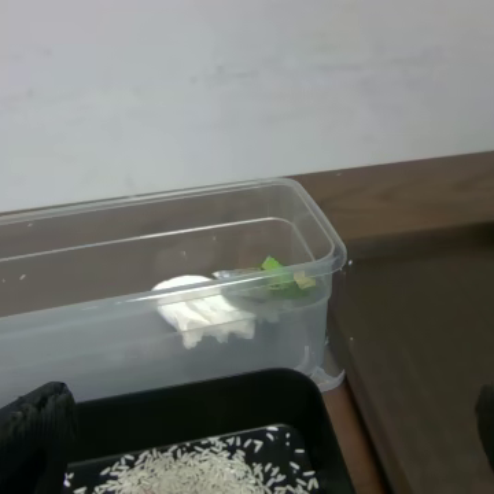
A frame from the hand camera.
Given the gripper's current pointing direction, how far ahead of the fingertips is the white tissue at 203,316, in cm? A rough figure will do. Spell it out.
fourteen centimetres
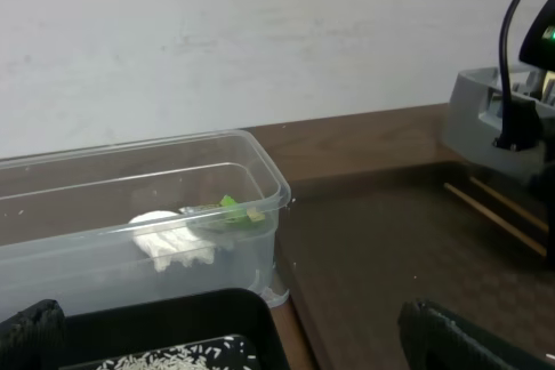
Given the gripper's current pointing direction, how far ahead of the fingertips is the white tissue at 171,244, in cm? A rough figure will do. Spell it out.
fourteen centimetres
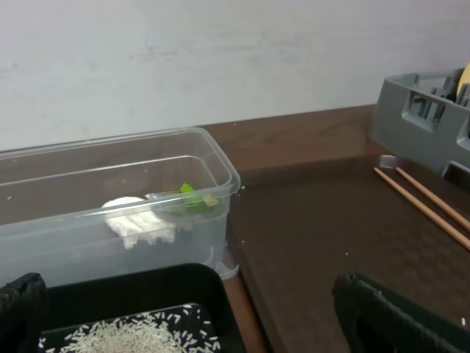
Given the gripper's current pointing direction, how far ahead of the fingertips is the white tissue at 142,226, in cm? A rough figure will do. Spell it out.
fourteen centimetres
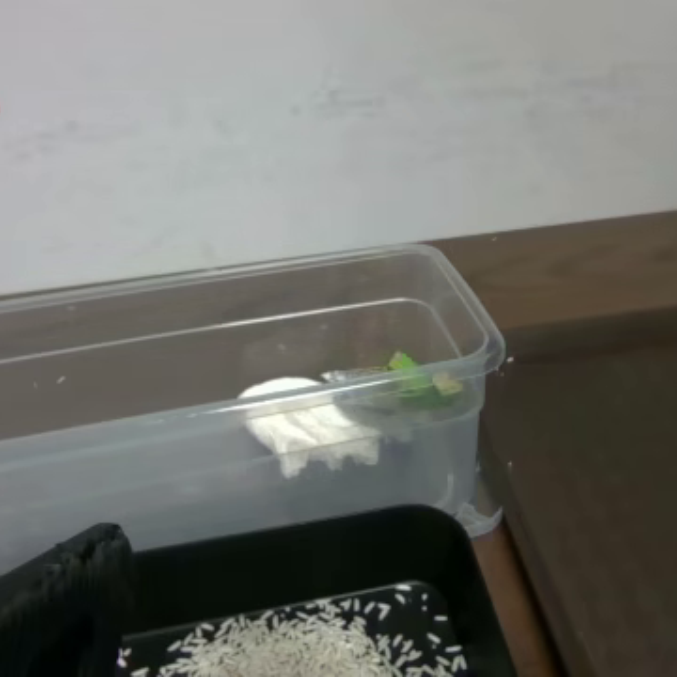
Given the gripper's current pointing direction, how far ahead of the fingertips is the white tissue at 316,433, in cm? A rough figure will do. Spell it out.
fourteen centimetres
